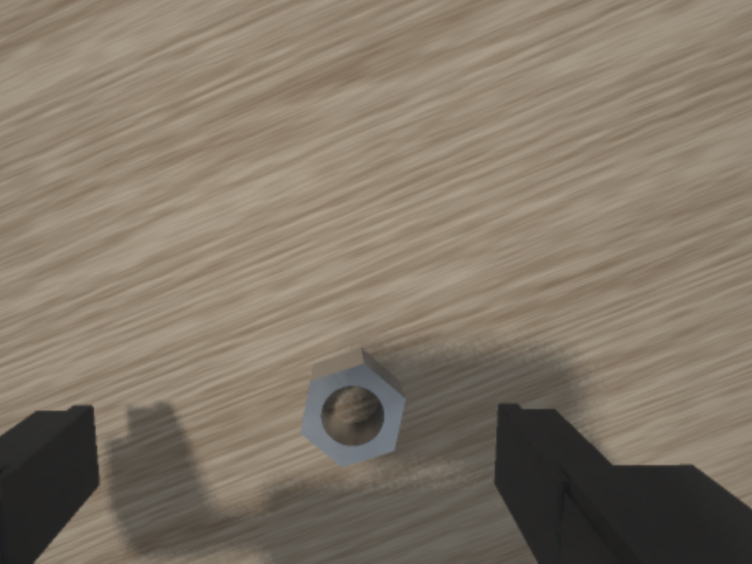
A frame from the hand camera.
**Question:** in gripper frame, up/down to pixel x=690, y=22?
**Answer:** 10.2 centimeters up

**Question:** how much left or right till im lined up with the nut
**Answer:** 1.4 centimeters to the right

**Question:** Is the nut still farther away than 6 centimeters along the line the tool tip is pointing? (Y/N)
**Answer:** N

**Question:** Still short of pixel x=690, y=22 after the jaws advance 1 centimeter straight ahead? (Y/N)
**Answer:** Y

